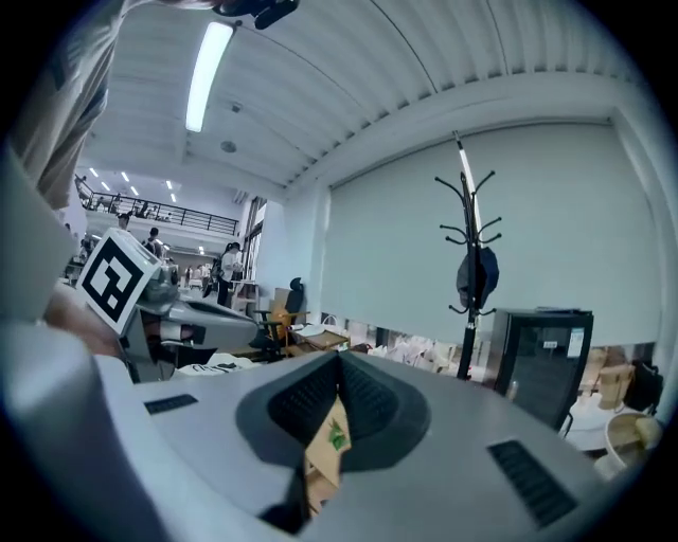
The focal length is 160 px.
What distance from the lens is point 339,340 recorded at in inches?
49.24

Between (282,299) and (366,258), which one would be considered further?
(282,299)

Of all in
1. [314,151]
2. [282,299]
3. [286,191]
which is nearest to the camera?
[314,151]

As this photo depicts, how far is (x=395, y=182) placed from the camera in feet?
5.05

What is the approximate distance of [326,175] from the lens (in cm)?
210.8

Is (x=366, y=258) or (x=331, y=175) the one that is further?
(x=331, y=175)

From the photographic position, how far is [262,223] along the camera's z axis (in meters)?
4.93

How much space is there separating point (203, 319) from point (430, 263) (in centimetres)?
141.8

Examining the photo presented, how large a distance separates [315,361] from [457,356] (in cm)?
174.7

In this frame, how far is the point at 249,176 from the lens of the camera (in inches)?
93.67

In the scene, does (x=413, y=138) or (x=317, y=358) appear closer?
(x=317, y=358)

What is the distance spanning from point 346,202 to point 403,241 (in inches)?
39.97

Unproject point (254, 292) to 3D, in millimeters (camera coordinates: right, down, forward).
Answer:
(-1625, 384, 2745)

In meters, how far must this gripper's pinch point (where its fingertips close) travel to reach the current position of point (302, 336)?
1.37

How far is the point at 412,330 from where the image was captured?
4.146ft

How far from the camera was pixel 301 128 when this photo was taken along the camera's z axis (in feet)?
5.03

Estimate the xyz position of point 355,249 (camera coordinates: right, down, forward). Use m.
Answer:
(0.154, -0.265, 1.833)

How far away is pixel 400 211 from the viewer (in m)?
1.47

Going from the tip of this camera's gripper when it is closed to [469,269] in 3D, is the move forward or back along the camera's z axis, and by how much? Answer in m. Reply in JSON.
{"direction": "forward", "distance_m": 0.510}

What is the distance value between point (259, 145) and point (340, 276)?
2181mm

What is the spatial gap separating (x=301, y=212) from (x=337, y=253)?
3.391 ft

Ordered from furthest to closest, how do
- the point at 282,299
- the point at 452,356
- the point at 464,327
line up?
the point at 282,299
the point at 452,356
the point at 464,327

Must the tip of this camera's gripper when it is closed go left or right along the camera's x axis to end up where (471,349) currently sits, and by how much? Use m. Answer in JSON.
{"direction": "right", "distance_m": 0.596}

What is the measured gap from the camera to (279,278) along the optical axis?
8.854ft

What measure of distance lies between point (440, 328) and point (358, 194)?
1.74 m

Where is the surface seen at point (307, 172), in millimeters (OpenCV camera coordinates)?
(-549, -1604, 2282)

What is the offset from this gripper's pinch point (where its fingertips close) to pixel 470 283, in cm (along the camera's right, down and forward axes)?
(58.6, -0.3, 49.8)
